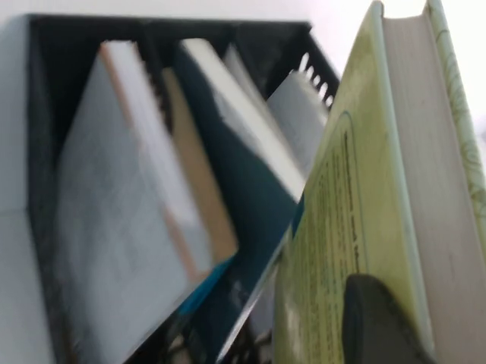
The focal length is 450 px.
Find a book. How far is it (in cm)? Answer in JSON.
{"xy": [135, 250], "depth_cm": 32.2}
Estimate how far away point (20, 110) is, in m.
0.404
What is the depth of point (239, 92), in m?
0.355
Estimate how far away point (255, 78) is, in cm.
39.4
